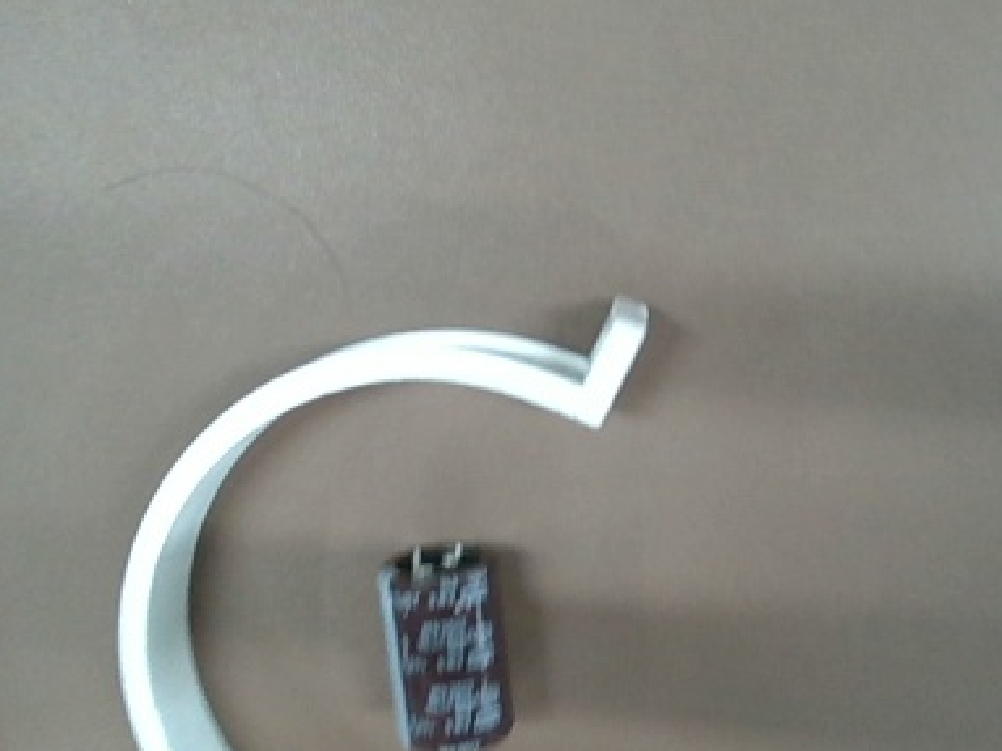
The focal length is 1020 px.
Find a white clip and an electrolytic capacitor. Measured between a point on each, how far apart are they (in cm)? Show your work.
White clip: pixel (163, 645), depth ~ 26.1 cm
Electrolytic capacitor: pixel (446, 652), depth ~ 24.3 cm
Offset in the image plane ~ 7.5 cm
Depth offset = 26.1 - 24.3 = 1.8 cm
Straight-line distance = sqrt(offset in the image plane**2 + depth offset**2) = sqrt(7.5**2 + 1.8**2) = 7.7 cm
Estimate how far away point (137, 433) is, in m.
0.26
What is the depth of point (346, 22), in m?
0.24
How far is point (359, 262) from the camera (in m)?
0.25
